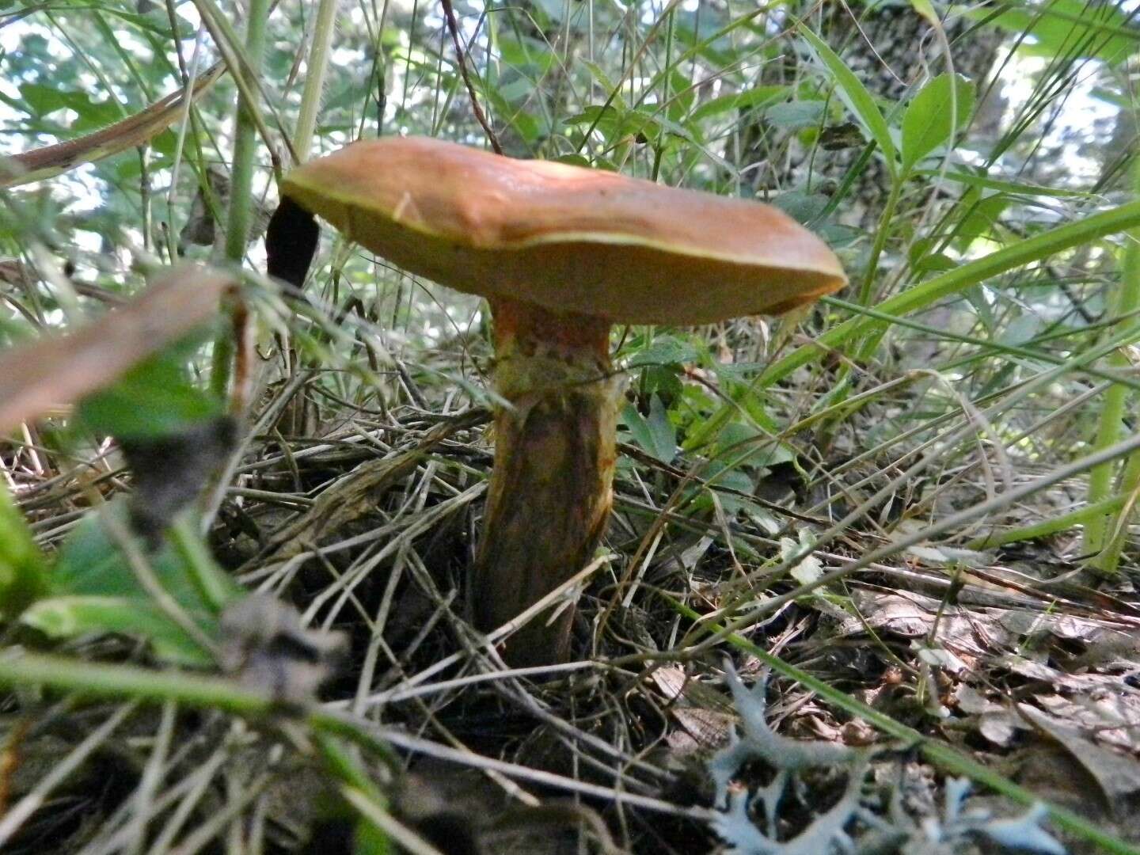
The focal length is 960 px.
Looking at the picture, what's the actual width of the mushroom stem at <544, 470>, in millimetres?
20 millimetres.
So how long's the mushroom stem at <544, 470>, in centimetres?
6.1 centimetres.
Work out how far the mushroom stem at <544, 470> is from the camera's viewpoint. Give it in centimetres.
16.3 centimetres.
